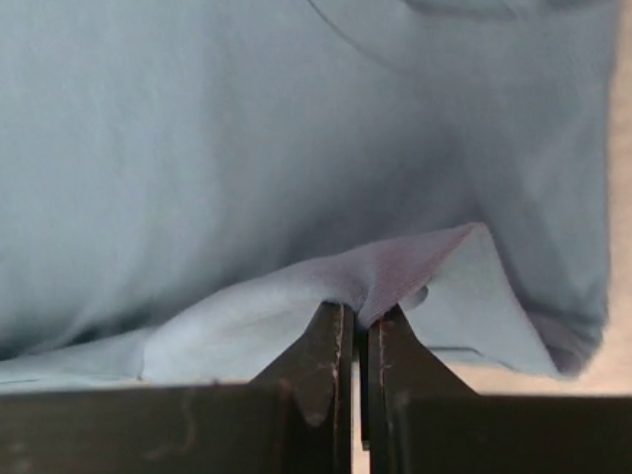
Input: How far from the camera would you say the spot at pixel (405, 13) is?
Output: roughly 0.218 metres
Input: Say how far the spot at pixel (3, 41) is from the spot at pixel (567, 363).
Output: roughly 0.322 metres
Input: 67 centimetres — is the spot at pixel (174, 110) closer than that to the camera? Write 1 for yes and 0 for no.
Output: 1
